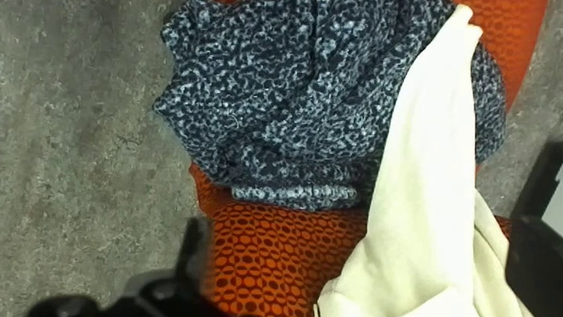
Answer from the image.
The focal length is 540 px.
I want to know how far the spot at (318,156) is from the camera. A rough figure will do.
73cm.
Guess how far the knit @ (295,76) is from the lens. A rough figure will do.
66cm.
What depth does the camera see the cream garment @ (429,196) at? A rough figure will do.
66cm.
How far does the camera sit from the spot at (550,213)? A rough figure will do.
151cm.
